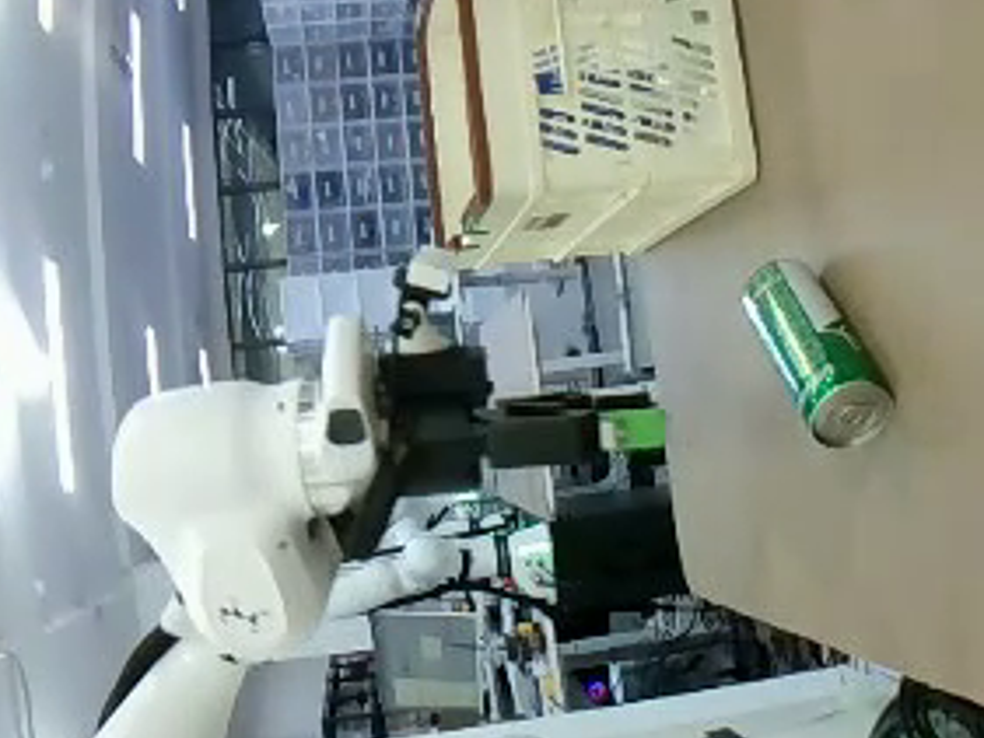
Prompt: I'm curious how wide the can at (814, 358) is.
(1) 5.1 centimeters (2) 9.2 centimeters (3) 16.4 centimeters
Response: 1

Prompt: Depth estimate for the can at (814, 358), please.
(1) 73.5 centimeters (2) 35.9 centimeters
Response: 1

